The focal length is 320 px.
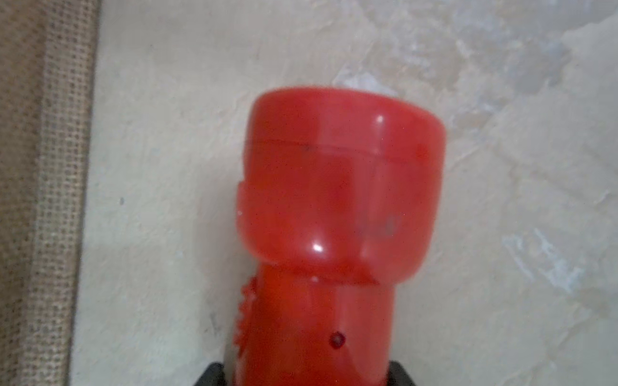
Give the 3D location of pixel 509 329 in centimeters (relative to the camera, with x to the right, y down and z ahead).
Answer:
(6.0, 3.8, 9.6)

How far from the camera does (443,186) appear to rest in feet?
0.326

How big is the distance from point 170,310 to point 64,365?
3.9 cm

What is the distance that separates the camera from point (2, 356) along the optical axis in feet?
0.306

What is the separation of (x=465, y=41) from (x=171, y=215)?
106 mm

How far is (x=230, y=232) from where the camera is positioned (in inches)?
3.97

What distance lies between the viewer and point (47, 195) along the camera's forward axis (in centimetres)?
10.1

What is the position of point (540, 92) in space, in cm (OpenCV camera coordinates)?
(7.1, -2.8, 10.0)

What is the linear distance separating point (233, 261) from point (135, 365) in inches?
1.75

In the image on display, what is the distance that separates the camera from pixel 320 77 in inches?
4.06

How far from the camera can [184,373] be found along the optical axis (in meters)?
0.099

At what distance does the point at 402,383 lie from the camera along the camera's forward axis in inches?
3.00

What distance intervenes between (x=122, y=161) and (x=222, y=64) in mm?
44

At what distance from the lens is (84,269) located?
10.2 centimetres
